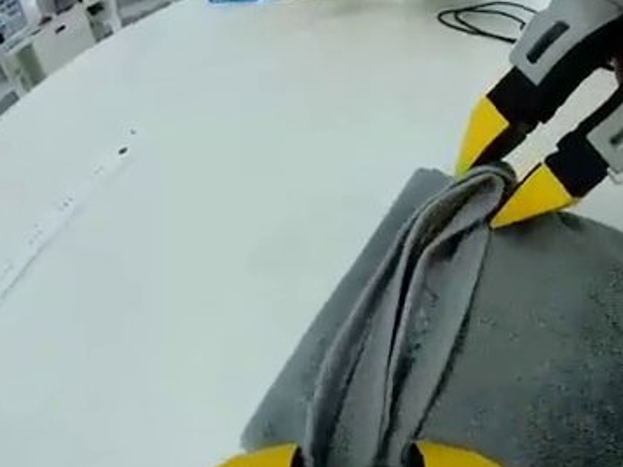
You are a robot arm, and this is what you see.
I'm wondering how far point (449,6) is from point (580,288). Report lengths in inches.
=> It's about 24.5in.
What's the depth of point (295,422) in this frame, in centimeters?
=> Maybe 13.2cm.
